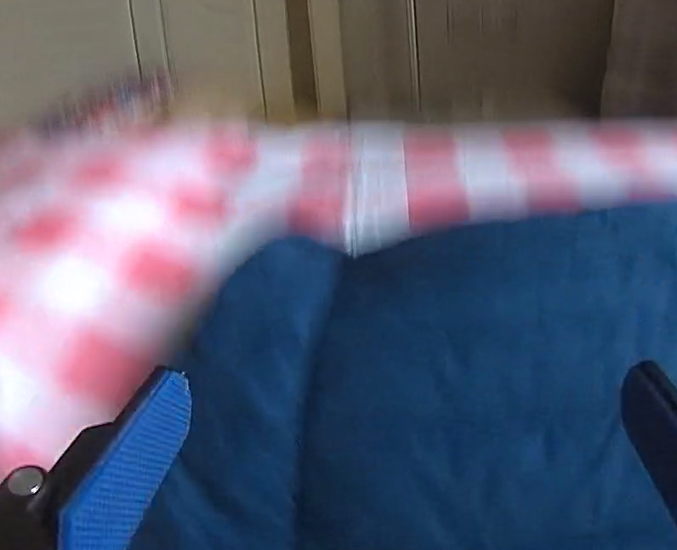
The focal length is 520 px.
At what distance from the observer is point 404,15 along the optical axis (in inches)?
44.16

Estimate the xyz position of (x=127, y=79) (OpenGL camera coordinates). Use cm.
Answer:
(-51.9, 45.0, -111.7)

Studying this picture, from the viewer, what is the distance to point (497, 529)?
19.0 cm

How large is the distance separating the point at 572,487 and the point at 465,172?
38.9cm

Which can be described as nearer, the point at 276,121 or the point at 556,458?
the point at 556,458

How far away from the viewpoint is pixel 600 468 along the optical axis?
20.1 cm

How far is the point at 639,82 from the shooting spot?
34.61 inches

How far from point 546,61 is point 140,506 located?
1343mm

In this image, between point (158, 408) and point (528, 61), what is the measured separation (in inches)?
51.42

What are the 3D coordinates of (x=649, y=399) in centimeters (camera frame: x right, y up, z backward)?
(6.4, -2.8, -9.4)

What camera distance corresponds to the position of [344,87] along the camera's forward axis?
1.195 meters

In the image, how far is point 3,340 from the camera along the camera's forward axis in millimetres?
296

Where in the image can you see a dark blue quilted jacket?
(494,429)

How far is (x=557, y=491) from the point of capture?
0.650 ft

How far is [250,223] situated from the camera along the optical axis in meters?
0.485

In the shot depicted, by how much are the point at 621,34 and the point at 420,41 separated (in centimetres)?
48.1

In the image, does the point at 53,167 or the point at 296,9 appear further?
the point at 296,9

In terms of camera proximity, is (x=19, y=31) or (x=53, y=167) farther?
(x=19, y=31)
